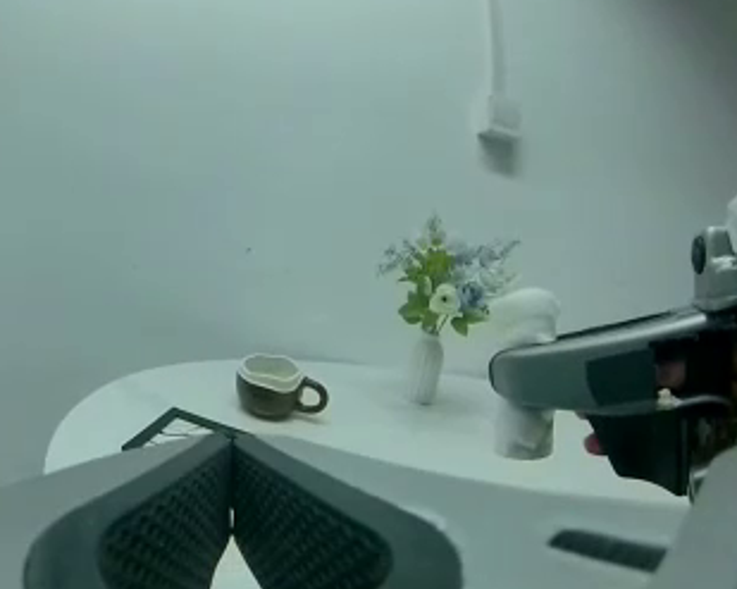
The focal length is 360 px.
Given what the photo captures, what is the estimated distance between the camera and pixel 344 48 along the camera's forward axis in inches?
27.50

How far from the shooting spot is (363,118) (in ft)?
2.400

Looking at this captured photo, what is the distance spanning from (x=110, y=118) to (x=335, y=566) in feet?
2.754

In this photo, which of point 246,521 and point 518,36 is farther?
point 518,36

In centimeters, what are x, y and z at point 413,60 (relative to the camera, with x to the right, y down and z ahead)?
(13.3, -50.8, 74.8)

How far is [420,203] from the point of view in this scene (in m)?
0.795

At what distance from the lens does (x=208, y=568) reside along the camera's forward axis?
86 mm

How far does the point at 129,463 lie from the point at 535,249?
95.6cm

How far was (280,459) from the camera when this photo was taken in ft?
0.302

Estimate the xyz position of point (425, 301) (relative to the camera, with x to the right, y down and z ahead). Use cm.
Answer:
(8.7, 1.1, 57.8)

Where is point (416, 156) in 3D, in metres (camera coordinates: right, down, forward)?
(0.113, -0.292, 0.778)

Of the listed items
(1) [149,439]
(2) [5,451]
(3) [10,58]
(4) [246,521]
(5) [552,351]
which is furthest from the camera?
(2) [5,451]

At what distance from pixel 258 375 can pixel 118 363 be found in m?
0.427

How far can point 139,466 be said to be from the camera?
0.242 feet

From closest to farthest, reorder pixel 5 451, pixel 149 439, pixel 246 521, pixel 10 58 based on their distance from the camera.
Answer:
pixel 246 521 < pixel 149 439 < pixel 10 58 < pixel 5 451

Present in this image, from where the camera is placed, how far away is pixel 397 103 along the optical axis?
2.458 ft

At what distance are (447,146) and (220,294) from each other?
588 millimetres

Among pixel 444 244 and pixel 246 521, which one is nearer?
pixel 246 521

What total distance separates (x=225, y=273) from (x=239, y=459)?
655 mm

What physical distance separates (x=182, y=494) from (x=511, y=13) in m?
1.137

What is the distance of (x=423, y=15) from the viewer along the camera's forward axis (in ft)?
2.432

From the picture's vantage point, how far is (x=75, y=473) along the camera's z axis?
63mm

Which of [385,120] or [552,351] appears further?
[385,120]
